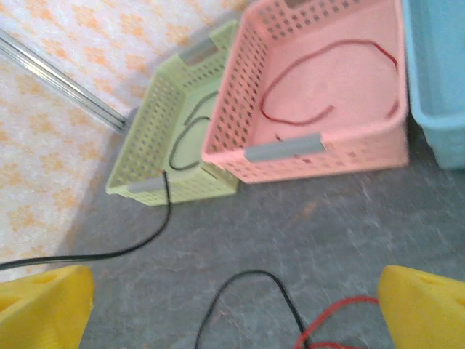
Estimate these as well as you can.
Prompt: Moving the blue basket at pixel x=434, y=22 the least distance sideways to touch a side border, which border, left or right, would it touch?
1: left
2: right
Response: 2

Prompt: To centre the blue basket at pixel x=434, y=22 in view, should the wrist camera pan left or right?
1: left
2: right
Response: 2

